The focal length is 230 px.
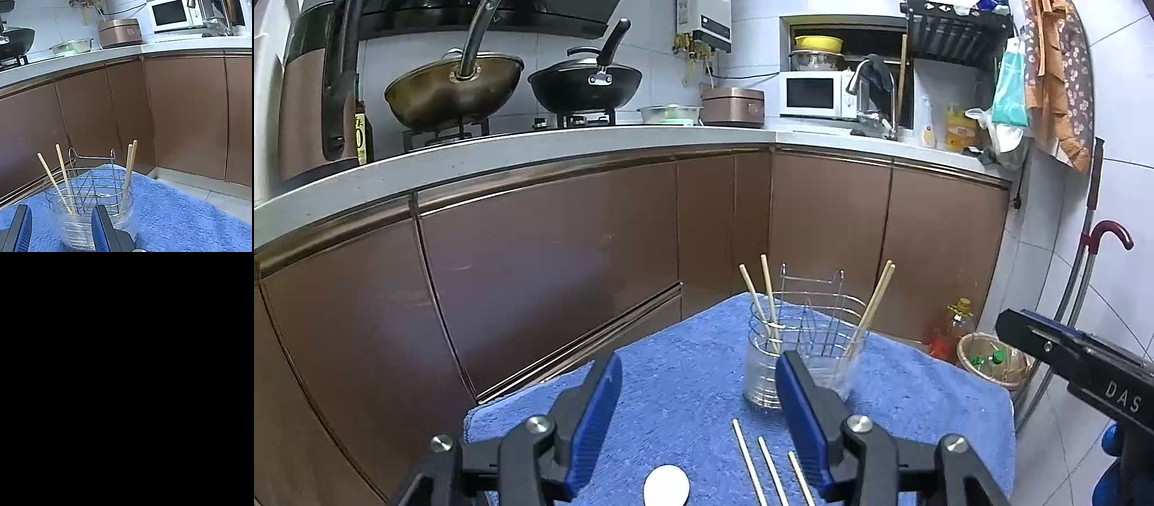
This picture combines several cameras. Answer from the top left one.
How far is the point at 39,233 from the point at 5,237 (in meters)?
0.41

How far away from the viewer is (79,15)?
5.117 ft

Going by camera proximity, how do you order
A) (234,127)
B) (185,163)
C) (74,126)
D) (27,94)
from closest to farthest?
(27,94)
(74,126)
(234,127)
(185,163)

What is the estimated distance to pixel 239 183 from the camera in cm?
108.9

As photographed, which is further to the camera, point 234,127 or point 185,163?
point 185,163

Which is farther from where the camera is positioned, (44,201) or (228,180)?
(228,180)

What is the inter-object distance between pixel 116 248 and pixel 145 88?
119.6cm

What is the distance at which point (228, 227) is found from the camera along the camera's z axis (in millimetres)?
383

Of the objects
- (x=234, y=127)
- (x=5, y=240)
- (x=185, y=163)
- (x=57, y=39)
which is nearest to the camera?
(x=5, y=240)

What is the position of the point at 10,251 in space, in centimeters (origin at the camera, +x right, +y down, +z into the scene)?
(-4.0, 4.5, 6.7)

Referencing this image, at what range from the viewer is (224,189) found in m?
1.16

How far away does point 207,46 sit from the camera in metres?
0.98

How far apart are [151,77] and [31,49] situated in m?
0.73

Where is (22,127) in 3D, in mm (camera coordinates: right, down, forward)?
(-322, 3, 672)

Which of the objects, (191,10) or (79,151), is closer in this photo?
(79,151)

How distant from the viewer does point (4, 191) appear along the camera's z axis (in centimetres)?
62.7

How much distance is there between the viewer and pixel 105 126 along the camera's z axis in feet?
3.29

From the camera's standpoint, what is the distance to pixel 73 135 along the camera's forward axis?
33.53 inches

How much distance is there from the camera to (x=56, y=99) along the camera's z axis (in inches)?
30.59

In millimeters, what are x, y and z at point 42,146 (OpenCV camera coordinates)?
(-279, 69, 742)

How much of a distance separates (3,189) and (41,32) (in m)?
1.07

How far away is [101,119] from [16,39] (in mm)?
485

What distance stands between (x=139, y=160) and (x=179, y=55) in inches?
23.01
